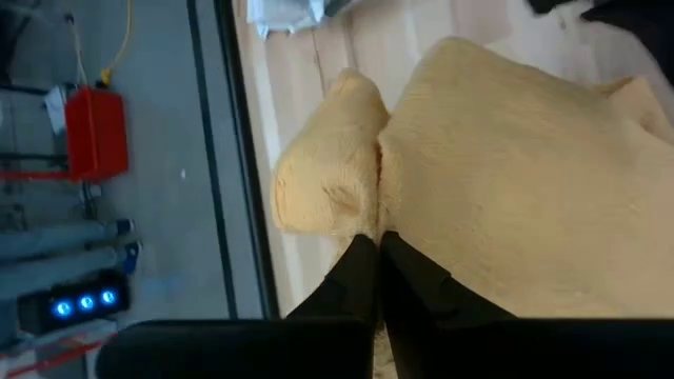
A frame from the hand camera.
**Question:** How far apart are the yellow towel at [371, 215] and point [328, 62] in real space, point to point? Answer in a sentence.
**Answer:** A straight line from the yellow towel at [371, 215] to point [328, 62] would be 16.8 inches long.

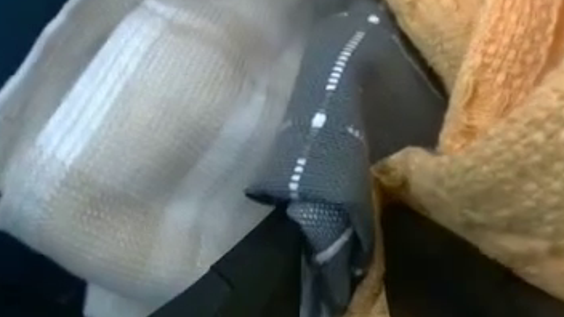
**Question:** How far apart are point [555, 116] and the thin grey woven strip at [322, 167] in real space, point to point? Answer in a sentence.
**Answer:** A straight line from point [555, 116] to the thin grey woven strip at [322, 167] would be 1.6 inches long.

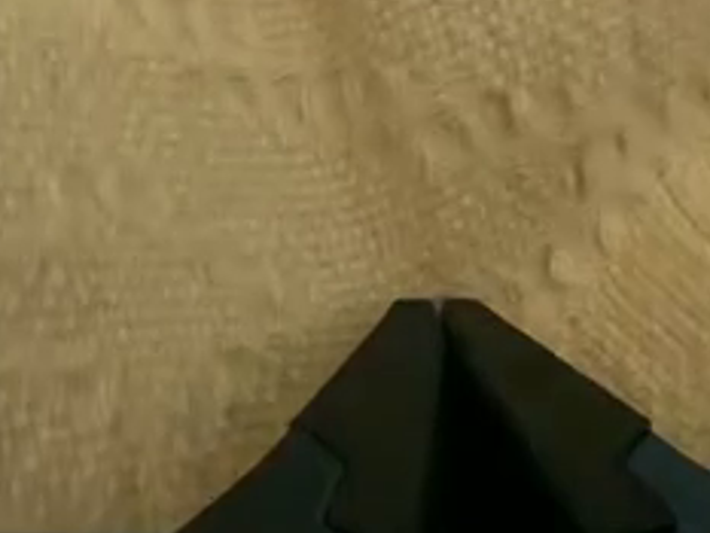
**Question:** How far apart are point [440, 38] and the woven towel at [248, 19] in real space, point to point? Answer in a sentence.
**Answer:** A straight line from point [440, 38] to the woven towel at [248, 19] would be 0.9 inches long.

